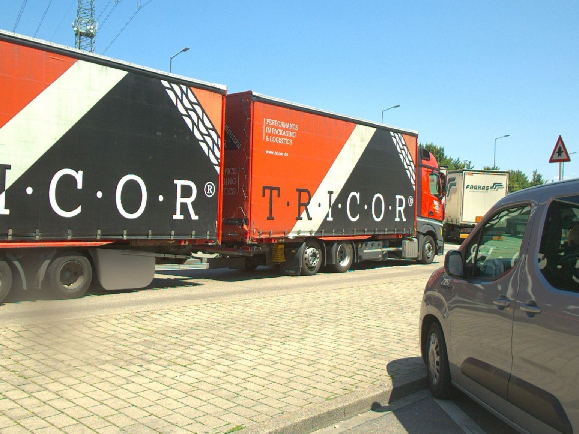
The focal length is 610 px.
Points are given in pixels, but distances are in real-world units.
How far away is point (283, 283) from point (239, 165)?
8.52ft

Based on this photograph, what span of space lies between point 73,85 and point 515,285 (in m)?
8.12

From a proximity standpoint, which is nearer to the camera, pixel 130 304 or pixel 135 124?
pixel 130 304

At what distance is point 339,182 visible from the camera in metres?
15.8

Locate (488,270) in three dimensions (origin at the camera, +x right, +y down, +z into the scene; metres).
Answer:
(1.51, 0.39, 4.66)

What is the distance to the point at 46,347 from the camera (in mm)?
6004

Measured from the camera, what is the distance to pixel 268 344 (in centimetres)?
664

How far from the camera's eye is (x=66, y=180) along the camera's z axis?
9853mm

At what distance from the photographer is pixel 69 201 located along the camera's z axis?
983 cm

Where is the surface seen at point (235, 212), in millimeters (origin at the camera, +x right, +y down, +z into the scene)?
(-1159, -103, 12984)

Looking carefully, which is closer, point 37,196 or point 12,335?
point 12,335

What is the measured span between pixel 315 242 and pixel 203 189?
410 centimetres

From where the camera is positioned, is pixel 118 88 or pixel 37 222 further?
pixel 118 88

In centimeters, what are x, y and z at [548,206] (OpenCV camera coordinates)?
(159, -6, 378)

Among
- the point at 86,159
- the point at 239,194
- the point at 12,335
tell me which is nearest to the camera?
the point at 12,335

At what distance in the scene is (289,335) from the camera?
698 centimetres

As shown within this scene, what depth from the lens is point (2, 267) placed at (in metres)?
9.86

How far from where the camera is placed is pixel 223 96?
1332 cm

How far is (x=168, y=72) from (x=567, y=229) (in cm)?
929

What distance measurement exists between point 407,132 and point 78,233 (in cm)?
1128

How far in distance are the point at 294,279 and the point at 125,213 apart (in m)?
4.66

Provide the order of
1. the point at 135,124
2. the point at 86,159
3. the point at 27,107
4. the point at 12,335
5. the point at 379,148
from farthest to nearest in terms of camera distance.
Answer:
the point at 379,148
the point at 135,124
the point at 86,159
the point at 27,107
the point at 12,335

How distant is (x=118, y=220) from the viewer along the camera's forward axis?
10.6 metres
